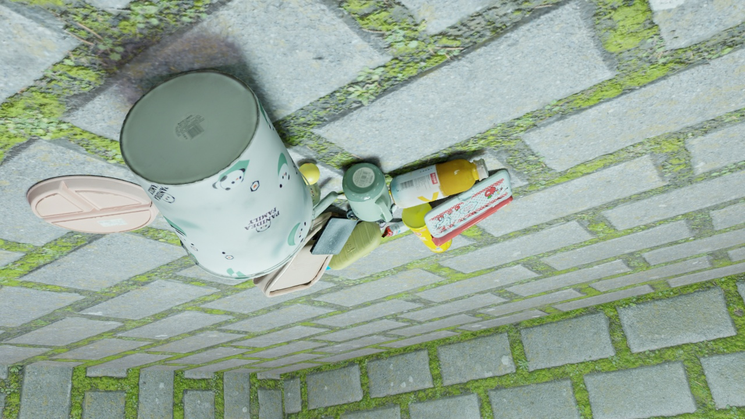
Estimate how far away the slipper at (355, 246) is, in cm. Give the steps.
Edge pixels: (375, 222), (339, 269)
Physical span parallel to the image plane ≈ 14.6 cm
Span in the image = √((375 - 339)² + (269 - 222)²) = 59 px
Focal length ≈ 530 px
Depth = focal length · physical span / span in the image = 530 · 14.6 / 59 = 131.2 cm
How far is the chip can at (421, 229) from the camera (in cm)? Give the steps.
Edge pixels: (412, 206), (440, 253)
Physical span parallel to the image plane ≈ 12.8 cm
Span in the image = √((440 - 412)² + (253 - 206)²) = 55 px
Depth = focal length · physical span / span in the image = 530 · 12.8 / 55 = 123.3 cm
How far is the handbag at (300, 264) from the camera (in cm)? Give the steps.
Edge pixels: (258, 287), (332, 213)
Physical span parallel to the image plane ≈ 24.1 cm
Span in the image = √((332 - 258)² + (287 - 213)²) = 105 px
Depth = focal length · physical span / span in the image = 530 · 24.1 / 105 = 121.6 cm
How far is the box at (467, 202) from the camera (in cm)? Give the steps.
Edge pixels: (428, 230), (510, 182)
Physical span parallel to the image plane ≈ 20.6 cm
Span in the image = √((510 - 428)² + (230 - 182)²) = 95 px
Depth = focal length · physical span / span in the image = 530 · 20.6 / 95 = 114.9 cm
